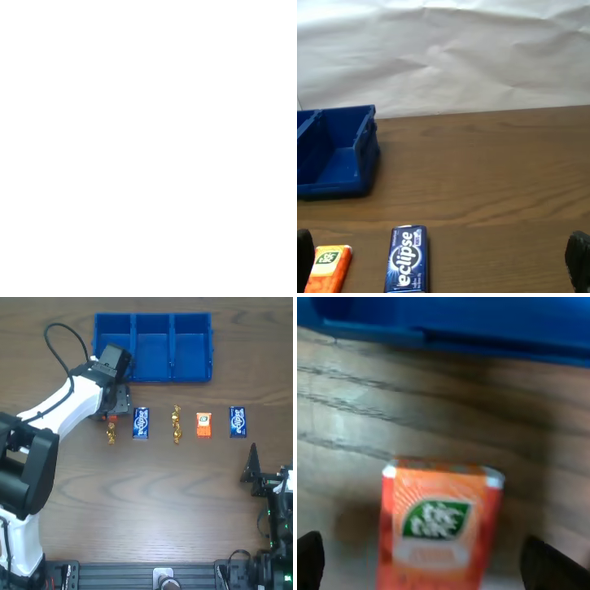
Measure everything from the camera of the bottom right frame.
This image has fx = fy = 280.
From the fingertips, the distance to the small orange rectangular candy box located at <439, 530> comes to 12 mm.
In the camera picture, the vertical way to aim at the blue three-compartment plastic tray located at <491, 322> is up.
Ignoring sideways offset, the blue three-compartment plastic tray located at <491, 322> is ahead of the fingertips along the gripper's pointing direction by 34 mm.
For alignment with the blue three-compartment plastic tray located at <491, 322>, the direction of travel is right.
